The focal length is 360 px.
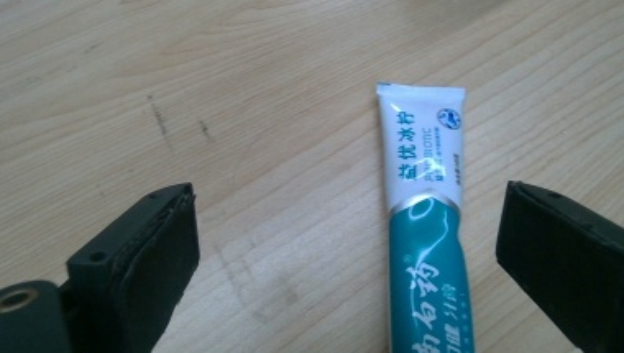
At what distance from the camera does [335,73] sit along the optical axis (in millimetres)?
207

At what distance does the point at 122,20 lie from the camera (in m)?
0.23

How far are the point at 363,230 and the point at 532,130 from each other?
0.345ft

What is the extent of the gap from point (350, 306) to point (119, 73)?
0.19m

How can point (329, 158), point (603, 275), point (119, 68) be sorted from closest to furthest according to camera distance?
point (603, 275), point (329, 158), point (119, 68)

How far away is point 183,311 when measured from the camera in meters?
0.16

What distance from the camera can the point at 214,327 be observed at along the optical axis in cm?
16.1

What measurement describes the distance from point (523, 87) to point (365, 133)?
92mm

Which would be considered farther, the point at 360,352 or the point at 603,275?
the point at 360,352

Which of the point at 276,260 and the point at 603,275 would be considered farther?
the point at 276,260

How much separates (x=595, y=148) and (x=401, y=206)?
11.1 cm

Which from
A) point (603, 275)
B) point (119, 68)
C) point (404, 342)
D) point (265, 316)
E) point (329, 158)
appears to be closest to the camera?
point (603, 275)

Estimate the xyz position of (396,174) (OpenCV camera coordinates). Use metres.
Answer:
(0.039, -0.001, 0.166)

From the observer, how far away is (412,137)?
0.17 meters

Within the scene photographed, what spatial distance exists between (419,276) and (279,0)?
0.615 ft

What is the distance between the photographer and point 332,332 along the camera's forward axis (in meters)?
0.16

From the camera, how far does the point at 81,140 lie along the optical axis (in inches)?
7.88

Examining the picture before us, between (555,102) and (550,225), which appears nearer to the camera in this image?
(550,225)

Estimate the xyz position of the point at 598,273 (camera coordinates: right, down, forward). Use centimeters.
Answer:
(5.4, 1.8, 6.7)

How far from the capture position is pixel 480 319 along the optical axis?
15.6 centimetres

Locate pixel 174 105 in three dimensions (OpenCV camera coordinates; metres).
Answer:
(-0.079, -0.041, 0.205)

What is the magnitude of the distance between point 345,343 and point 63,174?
0.566 ft

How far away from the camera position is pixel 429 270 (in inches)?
5.66
